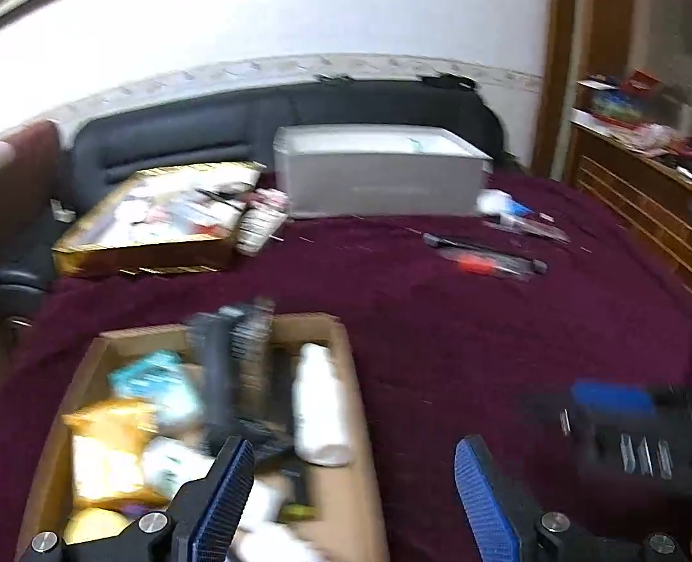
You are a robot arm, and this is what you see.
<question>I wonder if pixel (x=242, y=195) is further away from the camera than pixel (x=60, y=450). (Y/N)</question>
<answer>Y</answer>
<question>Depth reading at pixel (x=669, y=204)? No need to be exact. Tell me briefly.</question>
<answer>Along the camera's viewing axis, pixel (x=669, y=204) is 33 in out.</answer>
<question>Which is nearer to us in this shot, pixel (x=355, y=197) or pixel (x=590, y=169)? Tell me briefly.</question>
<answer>Between pixel (x=355, y=197) and pixel (x=590, y=169), the lens is nearest to pixel (x=355, y=197).</answer>
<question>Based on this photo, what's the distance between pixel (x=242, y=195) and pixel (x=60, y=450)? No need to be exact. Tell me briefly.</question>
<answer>distance from pixel (x=242, y=195) to pixel (x=60, y=450) is roughly 16 in</answer>
